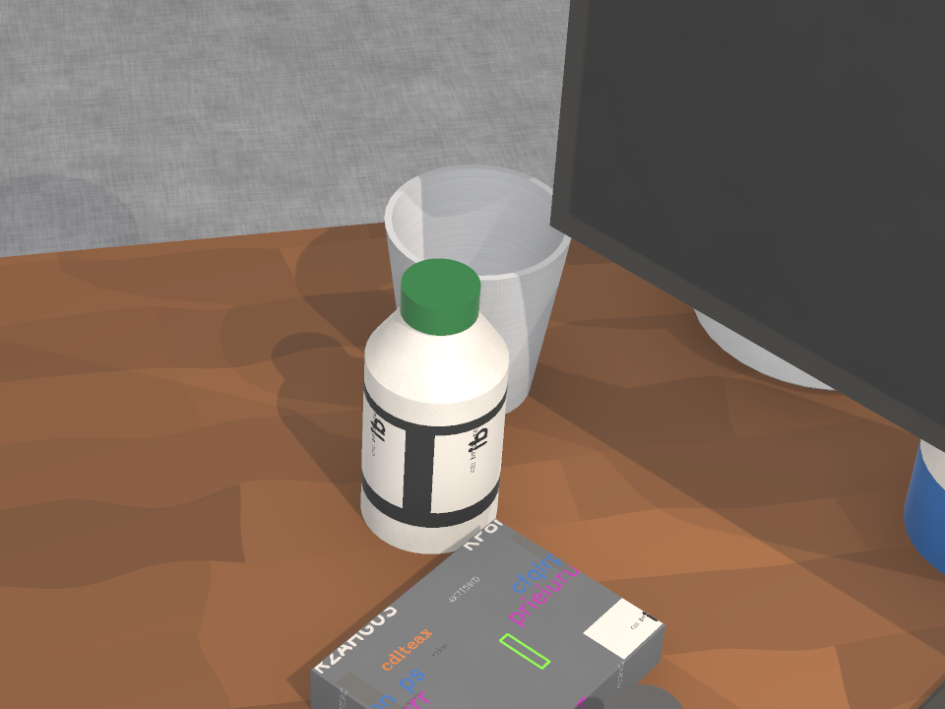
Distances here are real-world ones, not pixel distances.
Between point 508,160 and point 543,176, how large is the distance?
4.4 cm

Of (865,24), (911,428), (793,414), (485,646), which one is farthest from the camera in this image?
(793,414)

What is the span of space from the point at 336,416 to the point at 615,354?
130 millimetres

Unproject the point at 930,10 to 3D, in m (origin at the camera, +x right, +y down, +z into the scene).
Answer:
(0.139, -0.105, 0.713)

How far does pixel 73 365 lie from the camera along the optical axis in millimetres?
1008

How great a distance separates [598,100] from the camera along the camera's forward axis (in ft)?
2.73

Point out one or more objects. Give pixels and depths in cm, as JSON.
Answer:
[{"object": "box", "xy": [493, 637], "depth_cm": 87.2}]

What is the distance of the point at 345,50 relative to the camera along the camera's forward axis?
2534mm

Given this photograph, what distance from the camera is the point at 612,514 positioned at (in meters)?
0.96

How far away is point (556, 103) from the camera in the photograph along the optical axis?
2479 mm

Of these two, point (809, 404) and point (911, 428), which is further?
point (809, 404)

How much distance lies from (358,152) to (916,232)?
1665 millimetres

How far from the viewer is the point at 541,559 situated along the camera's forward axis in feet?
2.96

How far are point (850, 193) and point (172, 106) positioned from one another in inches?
68.36

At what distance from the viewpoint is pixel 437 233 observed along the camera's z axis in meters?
1.00

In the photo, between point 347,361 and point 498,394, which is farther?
point 347,361

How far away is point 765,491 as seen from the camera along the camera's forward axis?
0.97m

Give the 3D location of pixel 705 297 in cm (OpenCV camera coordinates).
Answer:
(8.4, -2.0, 84.3)
